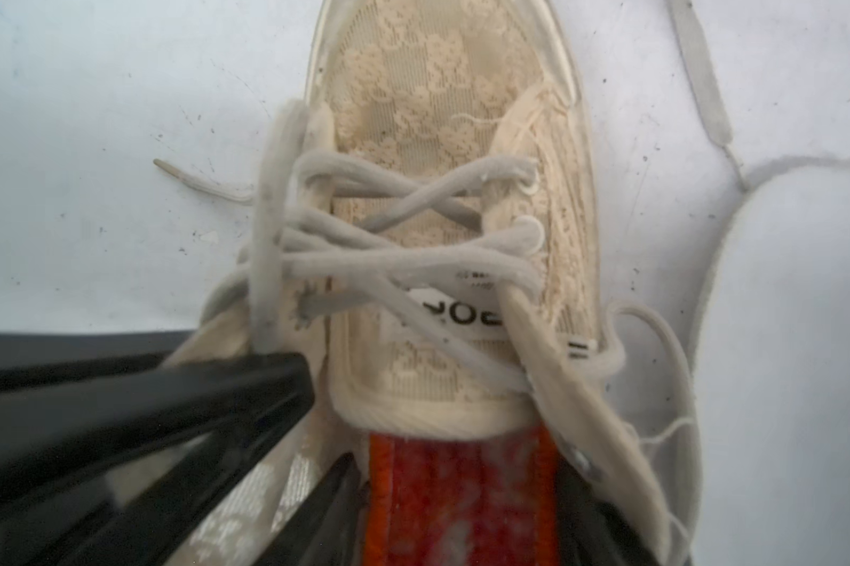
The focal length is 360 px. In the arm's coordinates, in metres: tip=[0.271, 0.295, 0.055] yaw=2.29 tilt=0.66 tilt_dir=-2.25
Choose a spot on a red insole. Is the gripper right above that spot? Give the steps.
Red insole: at (459, 515)
Where the gripper would land: (461, 472)
Error right in the picture ≈ -0.001 m
Error up in the picture ≈ -0.010 m
Picture right, in the arm's axes = (cos(yaw), sin(yaw)) = (cos(2.29), sin(2.29)) = (-0.659, 0.752)
Picture up, in the arm's axes = (-sin(yaw), cos(yaw)) = (-0.752, -0.659)
Move = error right × picture right + error up × picture up = -0.001 × (-0.659, 0.752) + (-0.010) × (-0.752, -0.659) = (0.008, 0.006) m
Target = tip + move = (0.271, 0.295) + (0.008, 0.006) = (0.279, 0.301) m
Length of the move = √(0.008² + 0.006²) = 0.010 m
Lined up (within 0.02 m)? 0.010 < 0.02, so yes
